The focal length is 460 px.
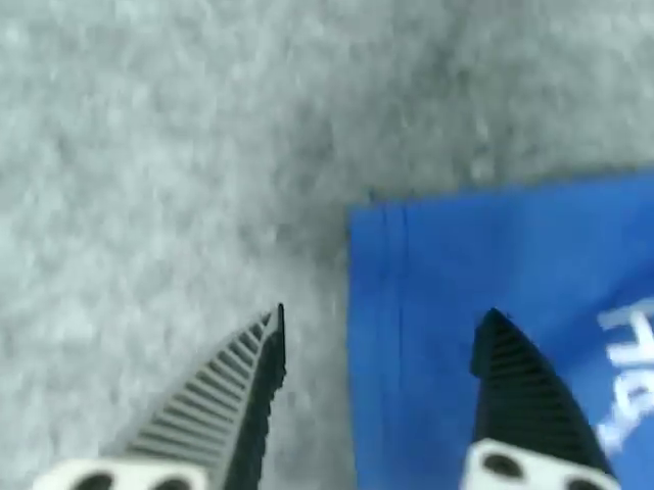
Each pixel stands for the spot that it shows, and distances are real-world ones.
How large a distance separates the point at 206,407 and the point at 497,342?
67 mm

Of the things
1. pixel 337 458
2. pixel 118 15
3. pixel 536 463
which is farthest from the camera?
pixel 337 458

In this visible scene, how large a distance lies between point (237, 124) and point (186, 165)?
0.73 inches

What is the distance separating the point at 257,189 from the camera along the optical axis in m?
0.13

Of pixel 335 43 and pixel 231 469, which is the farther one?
pixel 335 43

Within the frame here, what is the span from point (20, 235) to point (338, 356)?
0.330ft

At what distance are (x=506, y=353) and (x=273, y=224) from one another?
70 millimetres

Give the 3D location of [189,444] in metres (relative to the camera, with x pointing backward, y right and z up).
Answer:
(-0.081, -0.022, -0.035)

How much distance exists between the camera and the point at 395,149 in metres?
0.13

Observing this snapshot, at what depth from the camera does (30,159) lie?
0.417 ft

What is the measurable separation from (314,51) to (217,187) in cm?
4.5

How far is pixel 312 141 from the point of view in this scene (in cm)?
12.7

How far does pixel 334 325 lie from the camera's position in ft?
0.48

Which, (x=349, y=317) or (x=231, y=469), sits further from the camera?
(x=349, y=317)

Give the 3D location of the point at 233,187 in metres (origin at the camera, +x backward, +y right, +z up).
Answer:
(-0.131, -0.023, 0.015)

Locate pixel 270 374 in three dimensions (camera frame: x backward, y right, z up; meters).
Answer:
(-0.109, -0.011, -0.031)

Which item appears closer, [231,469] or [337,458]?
[231,469]

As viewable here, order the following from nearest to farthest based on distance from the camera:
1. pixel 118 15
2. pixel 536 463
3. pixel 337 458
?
pixel 536 463, pixel 118 15, pixel 337 458

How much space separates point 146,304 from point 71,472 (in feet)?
0.24

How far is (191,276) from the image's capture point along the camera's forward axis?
0.14m

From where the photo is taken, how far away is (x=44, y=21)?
117 millimetres

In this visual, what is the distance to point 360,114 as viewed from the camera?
12.5 centimetres

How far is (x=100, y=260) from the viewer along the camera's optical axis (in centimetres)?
13.6
